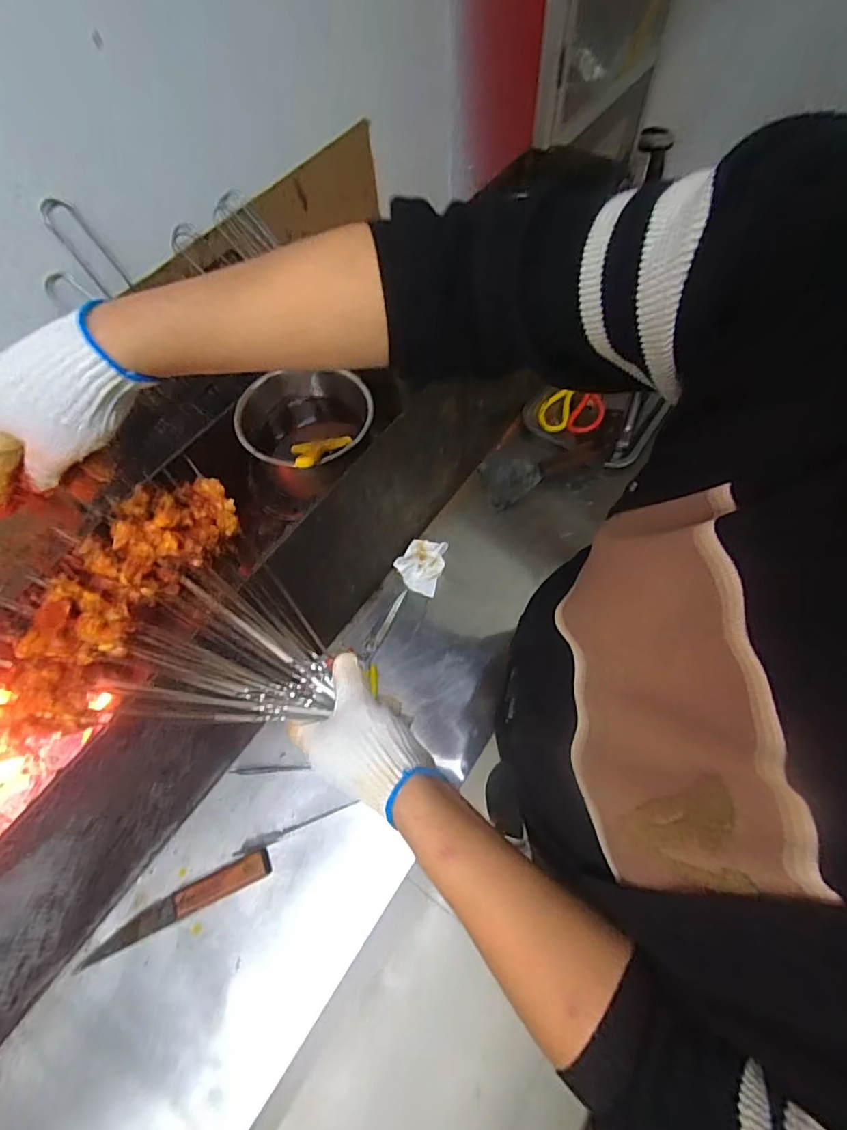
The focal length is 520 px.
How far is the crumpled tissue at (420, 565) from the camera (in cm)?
77.4
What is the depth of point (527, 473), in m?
0.806
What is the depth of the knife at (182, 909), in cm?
59.0
